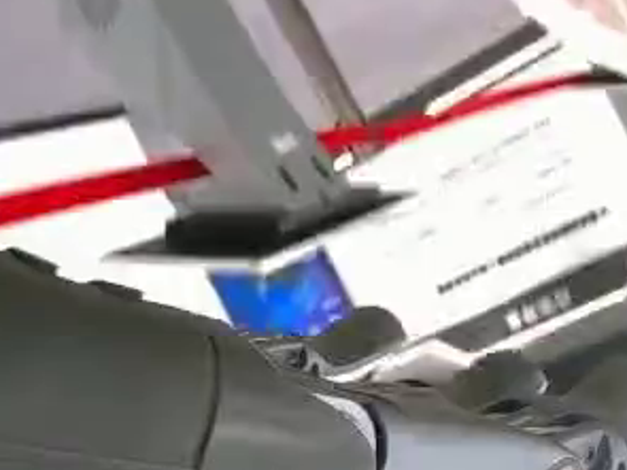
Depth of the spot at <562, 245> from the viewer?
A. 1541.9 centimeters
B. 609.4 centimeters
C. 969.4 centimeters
B.
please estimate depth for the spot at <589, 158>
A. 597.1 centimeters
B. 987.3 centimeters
A.
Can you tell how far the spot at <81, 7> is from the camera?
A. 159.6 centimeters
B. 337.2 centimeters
A.
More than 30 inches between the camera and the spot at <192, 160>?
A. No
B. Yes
B.
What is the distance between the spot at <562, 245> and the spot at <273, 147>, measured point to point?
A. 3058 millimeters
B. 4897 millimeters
B.
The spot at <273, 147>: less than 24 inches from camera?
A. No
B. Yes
A.
